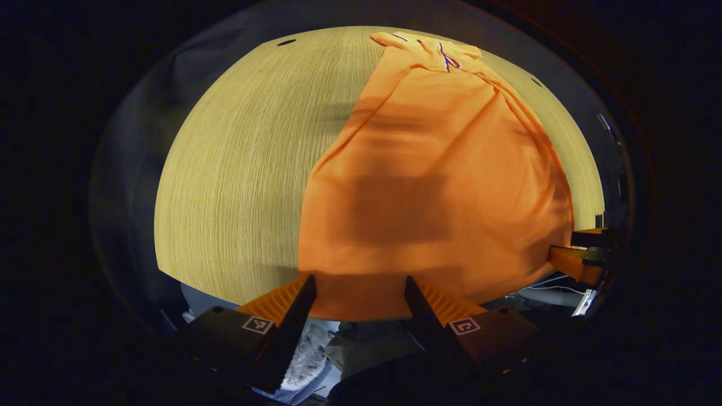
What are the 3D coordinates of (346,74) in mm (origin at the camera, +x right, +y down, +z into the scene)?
(-21, -210, 186)

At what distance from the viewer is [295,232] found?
5.95 inches

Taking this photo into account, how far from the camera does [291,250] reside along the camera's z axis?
149mm

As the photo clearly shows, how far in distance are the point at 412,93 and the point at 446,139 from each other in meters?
0.084

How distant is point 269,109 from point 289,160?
0.334ft

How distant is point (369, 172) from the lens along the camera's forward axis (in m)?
0.159

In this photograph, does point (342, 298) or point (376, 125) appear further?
point (376, 125)

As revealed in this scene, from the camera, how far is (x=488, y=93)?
0.174m

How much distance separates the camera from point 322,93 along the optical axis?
0.584 ft

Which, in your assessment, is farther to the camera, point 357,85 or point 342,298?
point 357,85

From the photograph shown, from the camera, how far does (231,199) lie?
156mm

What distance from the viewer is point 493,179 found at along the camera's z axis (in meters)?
0.160

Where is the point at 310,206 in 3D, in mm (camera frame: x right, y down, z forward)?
(-45, -1, 155)

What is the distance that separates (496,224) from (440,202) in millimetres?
75

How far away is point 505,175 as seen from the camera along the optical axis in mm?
161

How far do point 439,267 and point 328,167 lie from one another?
0.482 feet

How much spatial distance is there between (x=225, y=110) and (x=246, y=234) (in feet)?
0.761

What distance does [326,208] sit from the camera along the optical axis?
0.155m

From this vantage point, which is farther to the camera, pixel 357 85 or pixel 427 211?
pixel 357 85

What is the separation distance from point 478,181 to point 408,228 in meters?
0.098

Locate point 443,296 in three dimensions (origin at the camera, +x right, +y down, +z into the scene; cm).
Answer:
(5.8, 7.2, 10.4)
